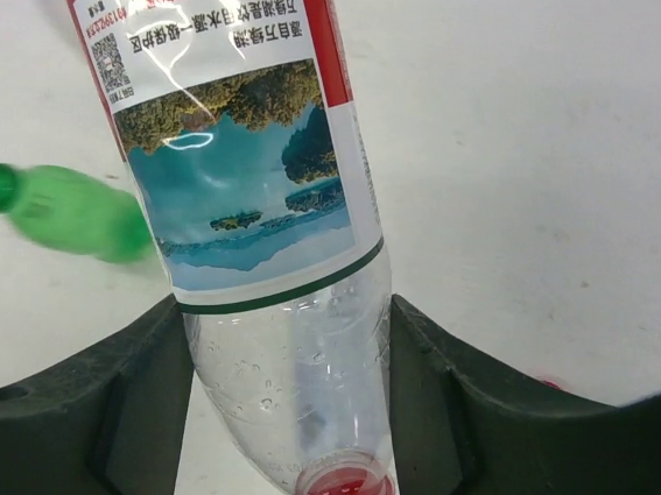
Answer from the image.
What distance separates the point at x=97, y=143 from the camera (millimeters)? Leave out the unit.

461

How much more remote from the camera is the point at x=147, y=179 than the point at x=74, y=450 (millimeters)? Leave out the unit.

43

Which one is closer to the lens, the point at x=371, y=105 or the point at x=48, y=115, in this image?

point at x=371, y=105

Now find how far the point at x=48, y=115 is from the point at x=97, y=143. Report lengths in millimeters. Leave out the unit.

71

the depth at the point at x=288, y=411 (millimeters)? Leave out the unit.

127

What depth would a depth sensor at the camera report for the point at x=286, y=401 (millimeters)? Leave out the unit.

125

